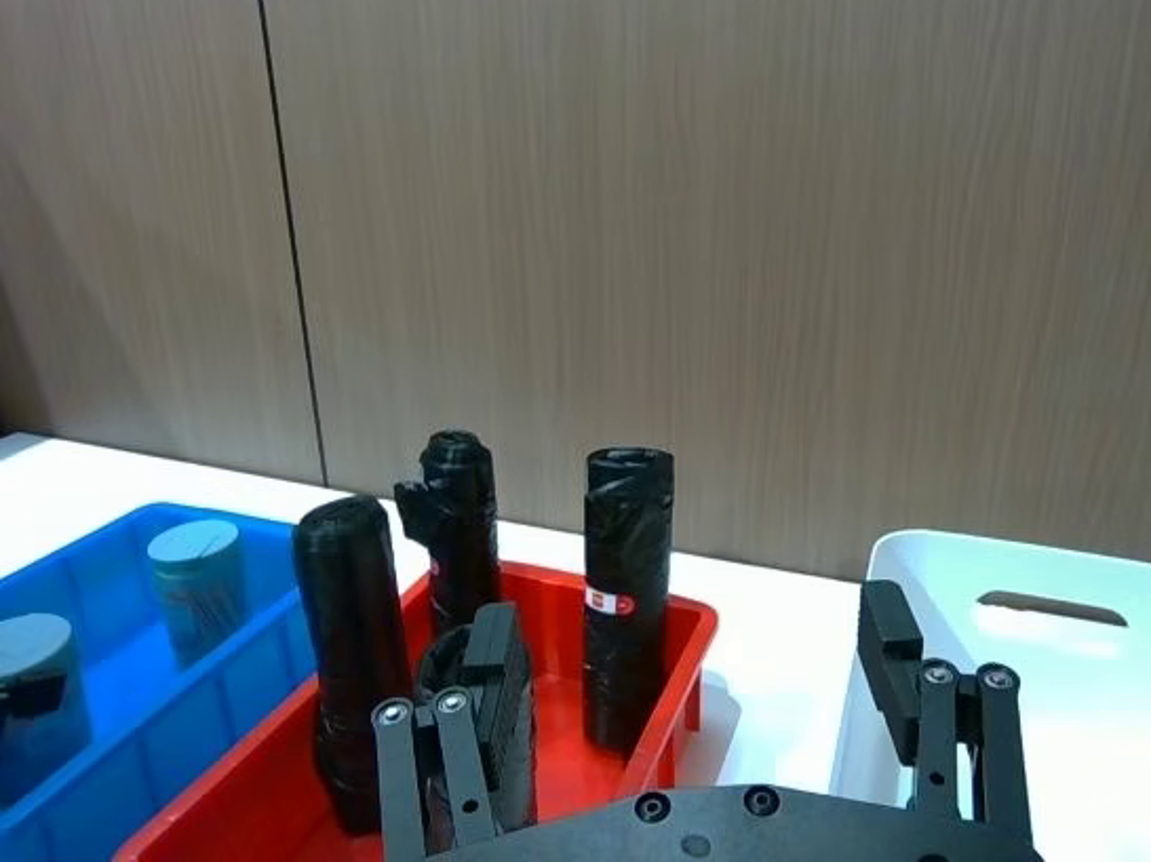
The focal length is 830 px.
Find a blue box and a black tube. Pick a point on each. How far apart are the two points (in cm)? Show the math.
Blue box: pixel (165, 719), depth ~ 38.8 cm
Black tube: pixel (340, 544), depth ~ 35.5 cm
Gap across the image ~ 13.3 cm
Depth gap = 38.8 - 35.5 = 3.3 cm
Straight-line distance = sqrt(gap across the image**2 + depth gap**2) = sqrt(13.3**2 + 3.3**2) = 13.7 cm
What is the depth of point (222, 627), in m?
0.499
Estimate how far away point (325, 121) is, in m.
0.635
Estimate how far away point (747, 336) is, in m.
0.586
